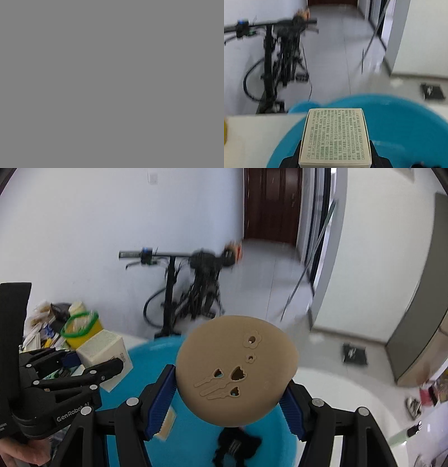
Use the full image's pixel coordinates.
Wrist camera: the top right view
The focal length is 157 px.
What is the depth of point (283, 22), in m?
0.581
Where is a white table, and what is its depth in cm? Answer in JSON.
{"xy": [254, 125], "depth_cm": 33.7}
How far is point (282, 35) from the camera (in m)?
0.886
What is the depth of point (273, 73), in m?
0.702
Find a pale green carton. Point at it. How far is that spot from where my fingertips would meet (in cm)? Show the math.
Where the fingertips would meet: at (335, 144), depth ≈ 13.1 cm
Pale green carton: at (336, 138), depth ≈ 9.8 cm
Forward = object depth − fingertip depth = 9.8 − 13.1 = -3.3 cm
Right of the fingertips ≈ 0.1 cm
Down from the fingertips ≈ -1.3 cm
Distance = √(forward² + right² + down²) = √((-3.3)² + 0.1² + (-1.3)²) = 3.5 cm
